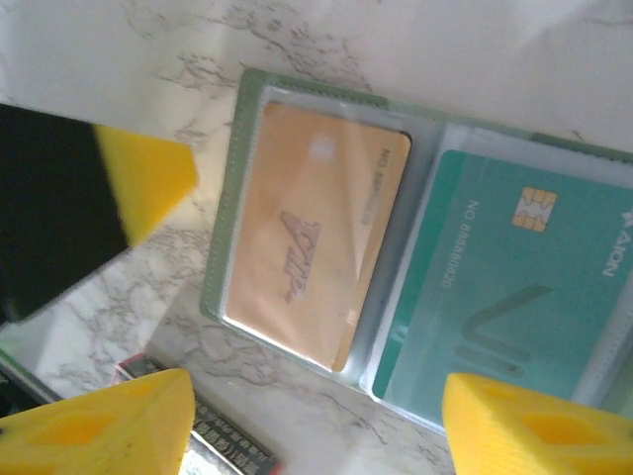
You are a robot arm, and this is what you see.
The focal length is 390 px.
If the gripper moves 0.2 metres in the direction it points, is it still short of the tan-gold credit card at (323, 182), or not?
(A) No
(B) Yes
(A)
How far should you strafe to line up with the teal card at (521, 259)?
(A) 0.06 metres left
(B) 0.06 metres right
(B)
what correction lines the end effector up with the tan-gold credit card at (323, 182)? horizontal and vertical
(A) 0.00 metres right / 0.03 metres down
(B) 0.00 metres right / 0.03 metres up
(B)
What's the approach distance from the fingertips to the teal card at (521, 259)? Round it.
0.03 metres
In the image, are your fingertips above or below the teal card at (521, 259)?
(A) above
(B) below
(B)
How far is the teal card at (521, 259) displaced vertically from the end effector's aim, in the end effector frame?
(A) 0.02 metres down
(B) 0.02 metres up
(B)
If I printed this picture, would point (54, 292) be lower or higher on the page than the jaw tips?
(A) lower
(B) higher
(B)
